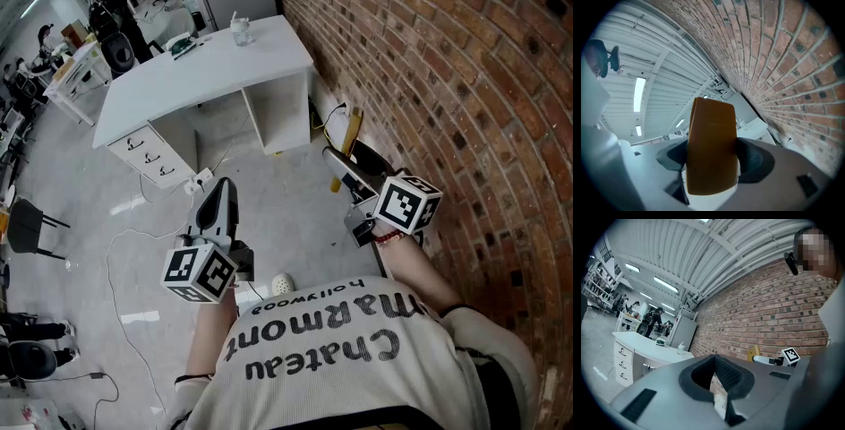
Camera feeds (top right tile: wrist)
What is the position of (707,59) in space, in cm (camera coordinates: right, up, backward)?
(-19.3, 127.8, -143.7)

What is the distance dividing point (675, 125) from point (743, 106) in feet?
15.271

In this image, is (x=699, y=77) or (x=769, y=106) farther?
(x=699, y=77)

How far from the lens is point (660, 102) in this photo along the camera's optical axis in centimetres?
201.2

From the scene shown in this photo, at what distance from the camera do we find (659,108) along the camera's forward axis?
2.159 metres

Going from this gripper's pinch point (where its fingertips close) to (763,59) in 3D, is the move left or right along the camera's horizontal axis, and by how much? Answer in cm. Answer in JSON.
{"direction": "right", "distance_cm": 27.5}

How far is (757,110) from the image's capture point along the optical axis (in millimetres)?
1466

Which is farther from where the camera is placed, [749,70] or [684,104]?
[684,104]

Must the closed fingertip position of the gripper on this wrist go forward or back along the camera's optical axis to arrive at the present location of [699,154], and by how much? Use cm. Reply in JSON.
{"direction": "back", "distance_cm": 2.7}

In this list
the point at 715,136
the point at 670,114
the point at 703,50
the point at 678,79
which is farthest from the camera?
the point at 670,114

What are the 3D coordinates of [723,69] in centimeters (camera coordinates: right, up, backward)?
(22.9, 91.0, -138.8)

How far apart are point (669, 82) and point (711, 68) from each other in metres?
1.400

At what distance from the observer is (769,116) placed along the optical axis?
2.778 ft

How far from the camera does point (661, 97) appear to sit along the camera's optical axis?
1.878 metres

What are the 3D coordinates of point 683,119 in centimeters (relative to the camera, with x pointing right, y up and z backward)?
(-198.2, -79.5, -369.2)

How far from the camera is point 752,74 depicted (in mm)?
488

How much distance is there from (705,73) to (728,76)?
0.727 meters

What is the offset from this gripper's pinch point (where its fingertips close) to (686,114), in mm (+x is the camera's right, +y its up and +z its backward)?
(-2009, -492, -4173)

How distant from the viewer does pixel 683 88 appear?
226.0 centimetres

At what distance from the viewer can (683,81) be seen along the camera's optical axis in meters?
1.996

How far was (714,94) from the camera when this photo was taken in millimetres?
4522

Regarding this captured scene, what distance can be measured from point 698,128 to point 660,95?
2.568m

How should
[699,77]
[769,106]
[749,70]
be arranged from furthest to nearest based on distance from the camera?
1. [699,77]
2. [769,106]
3. [749,70]

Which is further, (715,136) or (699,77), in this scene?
(699,77)

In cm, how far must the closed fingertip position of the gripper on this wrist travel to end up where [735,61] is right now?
72.1

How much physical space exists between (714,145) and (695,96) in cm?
303.9

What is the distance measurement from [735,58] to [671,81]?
77.88 inches
